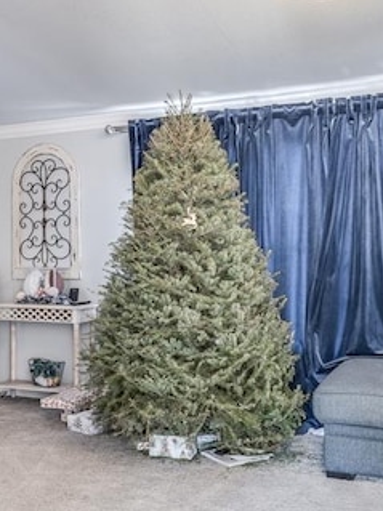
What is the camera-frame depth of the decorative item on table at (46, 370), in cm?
410.5
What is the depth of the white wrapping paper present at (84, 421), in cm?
337.5
